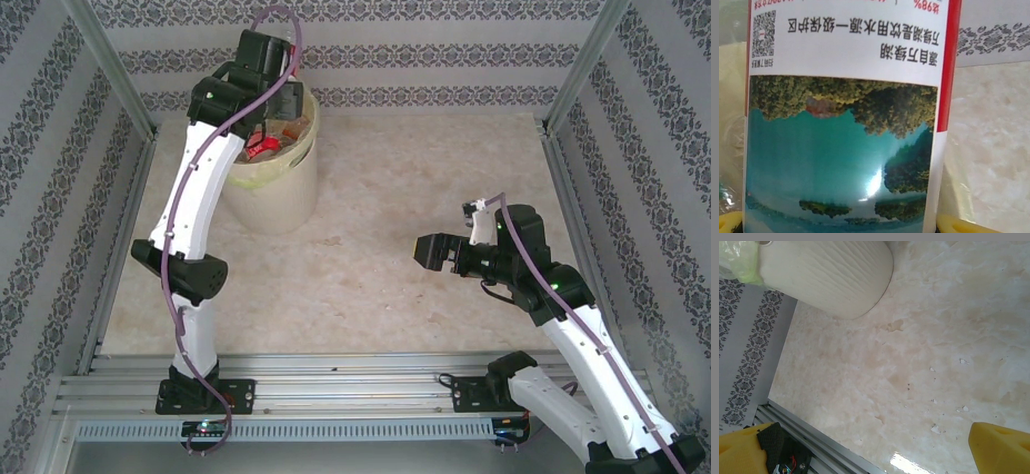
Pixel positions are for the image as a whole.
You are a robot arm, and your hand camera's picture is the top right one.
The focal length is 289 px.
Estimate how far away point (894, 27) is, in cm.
6.3
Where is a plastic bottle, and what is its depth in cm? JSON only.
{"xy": [842, 128], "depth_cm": 6.3}
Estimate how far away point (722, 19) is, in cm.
21.3
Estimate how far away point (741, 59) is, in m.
0.24
